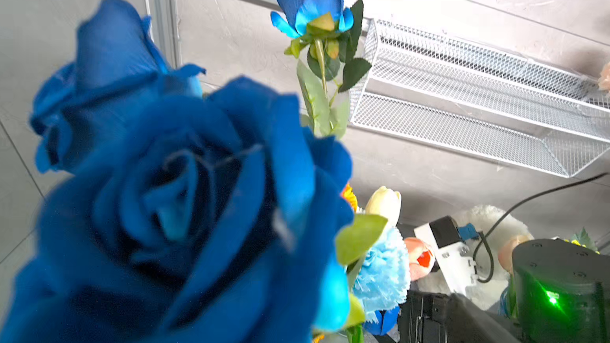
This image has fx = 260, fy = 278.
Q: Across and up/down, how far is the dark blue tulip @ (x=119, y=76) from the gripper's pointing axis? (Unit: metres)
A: left: 0.067, up: 0.072
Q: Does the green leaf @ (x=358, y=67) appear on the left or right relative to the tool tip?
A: right
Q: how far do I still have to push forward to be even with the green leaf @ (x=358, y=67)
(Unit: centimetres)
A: 17.5
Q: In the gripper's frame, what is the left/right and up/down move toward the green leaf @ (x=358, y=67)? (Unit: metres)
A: right: 0.038, up: 0.055
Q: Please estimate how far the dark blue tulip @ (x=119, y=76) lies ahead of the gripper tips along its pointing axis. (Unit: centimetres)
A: 3.1
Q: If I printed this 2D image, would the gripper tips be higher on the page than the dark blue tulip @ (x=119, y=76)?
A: no
